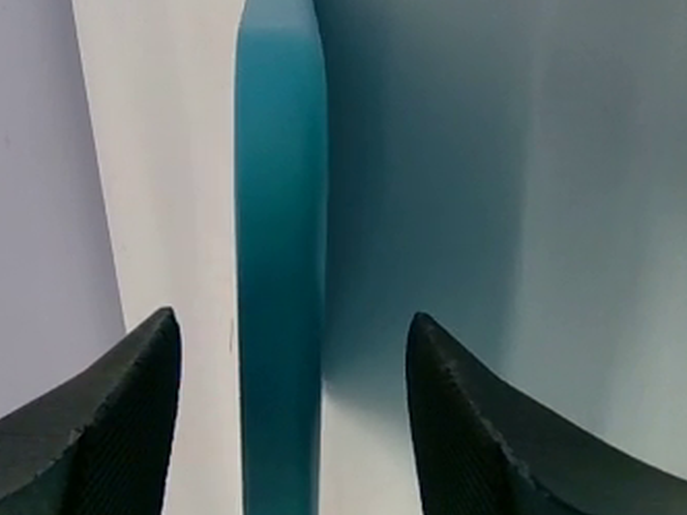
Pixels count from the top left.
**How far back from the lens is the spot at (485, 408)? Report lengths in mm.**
99 millimeters

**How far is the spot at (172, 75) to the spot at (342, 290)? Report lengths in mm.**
157 millimeters

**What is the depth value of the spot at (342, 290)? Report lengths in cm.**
29.5 centimeters

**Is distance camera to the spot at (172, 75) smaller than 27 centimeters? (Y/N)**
N

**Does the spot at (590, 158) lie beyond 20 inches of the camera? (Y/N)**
N

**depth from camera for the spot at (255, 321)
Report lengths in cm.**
11.8 centimeters

